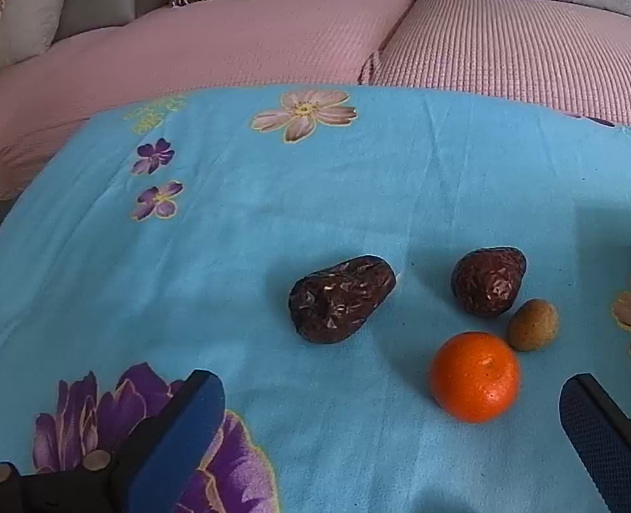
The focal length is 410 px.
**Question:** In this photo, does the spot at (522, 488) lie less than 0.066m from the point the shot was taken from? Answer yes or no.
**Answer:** no

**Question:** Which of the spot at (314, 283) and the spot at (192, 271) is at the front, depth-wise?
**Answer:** spot at (314, 283)

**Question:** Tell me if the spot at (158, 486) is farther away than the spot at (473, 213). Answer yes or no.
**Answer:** no

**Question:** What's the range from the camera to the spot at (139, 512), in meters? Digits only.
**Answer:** 0.063

